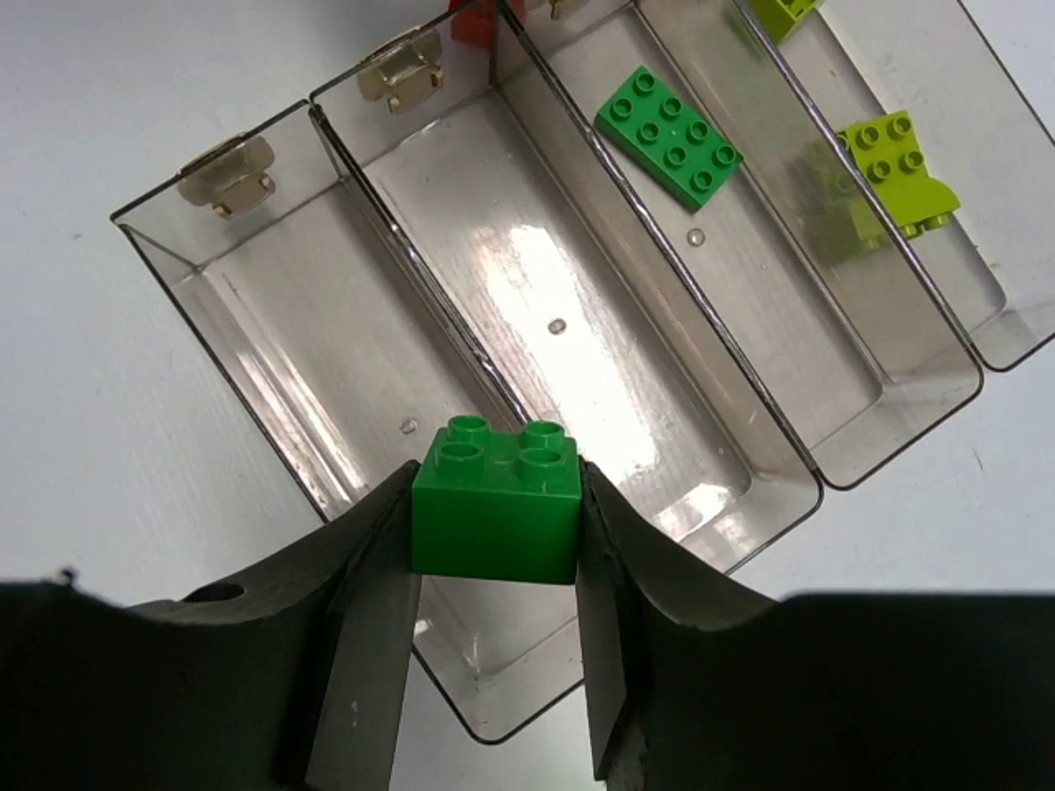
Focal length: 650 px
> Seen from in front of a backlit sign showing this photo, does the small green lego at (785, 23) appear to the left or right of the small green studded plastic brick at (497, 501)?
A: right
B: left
A
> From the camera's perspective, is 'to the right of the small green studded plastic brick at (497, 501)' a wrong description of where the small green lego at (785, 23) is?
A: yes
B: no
B
